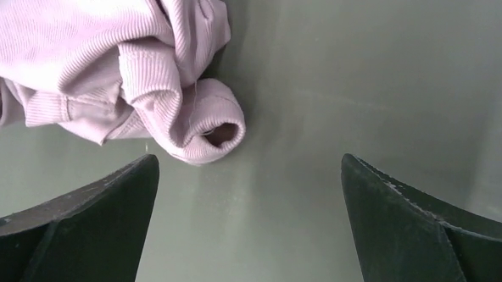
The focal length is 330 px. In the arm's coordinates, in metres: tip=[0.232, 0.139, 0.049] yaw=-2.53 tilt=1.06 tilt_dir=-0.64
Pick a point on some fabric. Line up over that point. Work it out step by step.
Fabric: at (106, 30)
Going straight down, the gripper lands at: (285, 159)
Gap right in the image ≈ -0.067 m
Gap up in the image ≈ 0.063 m
Image right, in the arm's axes = (cos(yaw), sin(yaw)) = (cos(-2.53), sin(-2.53)) = (-0.819, -0.574)
Image up, in the arm's axes = (-sin(yaw), cos(yaw)) = (0.574, -0.819)
Move = gap right × image right + gap up × image up = -0.067 × (-0.819, -0.574) + 0.063 × (0.574, -0.819) = (0.091, -0.013) m
New position = tip + move = (0.232, 0.139) + (0.091, -0.013) = (0.323, 0.126) m
Length of the move = √(0.091² + (-0.013)²) = 0.092 m
Lined up before the move (within 0.02 m)? 0.092 ≥ 0.02, so no
